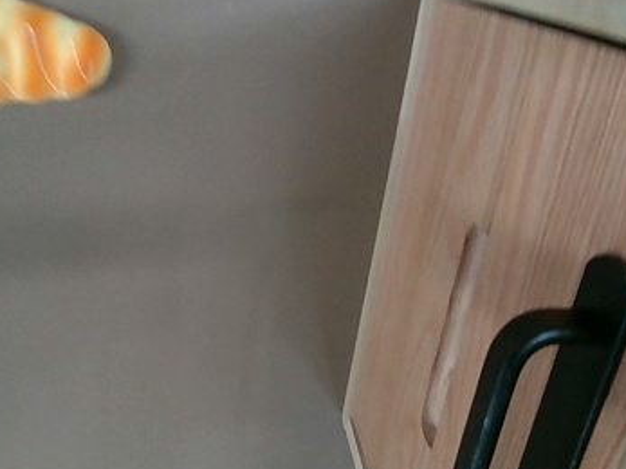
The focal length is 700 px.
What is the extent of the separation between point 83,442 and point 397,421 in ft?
0.843

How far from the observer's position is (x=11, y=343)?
1.599 ft

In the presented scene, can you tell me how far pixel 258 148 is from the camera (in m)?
0.459

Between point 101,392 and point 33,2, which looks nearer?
point 33,2

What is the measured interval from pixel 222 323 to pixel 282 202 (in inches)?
3.98

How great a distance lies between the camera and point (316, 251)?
1.615ft

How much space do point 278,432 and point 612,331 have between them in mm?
375

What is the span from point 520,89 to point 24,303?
1.163 ft

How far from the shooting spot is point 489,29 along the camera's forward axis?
0.335 m

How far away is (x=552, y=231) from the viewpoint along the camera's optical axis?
0.864 feet

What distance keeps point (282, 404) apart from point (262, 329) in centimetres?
7.1

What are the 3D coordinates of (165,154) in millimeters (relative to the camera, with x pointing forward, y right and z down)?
(451, -95, -51)

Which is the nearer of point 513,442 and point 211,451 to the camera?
point 513,442

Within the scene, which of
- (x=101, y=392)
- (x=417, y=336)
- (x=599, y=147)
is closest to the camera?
(x=599, y=147)

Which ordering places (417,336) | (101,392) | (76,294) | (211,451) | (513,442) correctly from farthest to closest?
(211,451) > (101,392) > (76,294) > (417,336) > (513,442)

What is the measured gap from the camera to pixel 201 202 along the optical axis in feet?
1.532

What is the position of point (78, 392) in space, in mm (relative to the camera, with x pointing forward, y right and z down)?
(510, -174, 117)

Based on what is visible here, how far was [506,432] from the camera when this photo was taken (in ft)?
0.945

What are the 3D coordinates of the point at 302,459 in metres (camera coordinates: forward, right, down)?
(0.562, -0.009, 0.184)

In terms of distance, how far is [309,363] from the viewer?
528 millimetres

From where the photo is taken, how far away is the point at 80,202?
456 mm

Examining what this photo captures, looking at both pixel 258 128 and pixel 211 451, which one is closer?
pixel 258 128

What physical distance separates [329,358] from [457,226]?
210 mm
